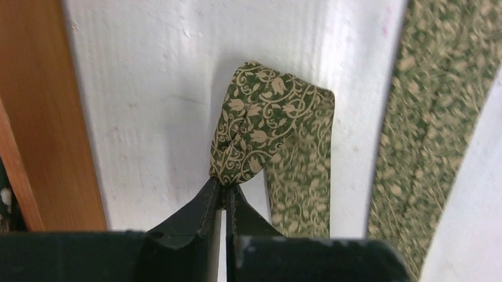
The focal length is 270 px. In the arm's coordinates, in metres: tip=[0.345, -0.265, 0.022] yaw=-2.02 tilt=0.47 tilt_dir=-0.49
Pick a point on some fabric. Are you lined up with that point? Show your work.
Fabric: at (449, 53)
Going straight down, the gripper lands at: (225, 178)
Error right in the picture ≈ 0.111 m
Error up in the picture ≈ 0.068 m
Picture right, in the arm's axes = (cos(yaw), sin(yaw)) = (cos(-2.02), sin(-2.02)) = (-0.434, -0.901)
Picture up, in the arm's axes = (-sin(yaw), cos(yaw)) = (0.901, -0.434)
Move = error right * picture right + error up * picture up = 0.111 * (-0.434, -0.901) + 0.068 * (0.901, -0.434) = (0.013, -0.130) m
Target = tip + move = (0.345, -0.265) + (0.013, -0.130) = (0.358, -0.395) m
Length of the move = sqrt(0.013^2 + (-0.130)^2) = 0.131 m
Lined up (within 0.02 m)? 0.131 >= 0.02, so no
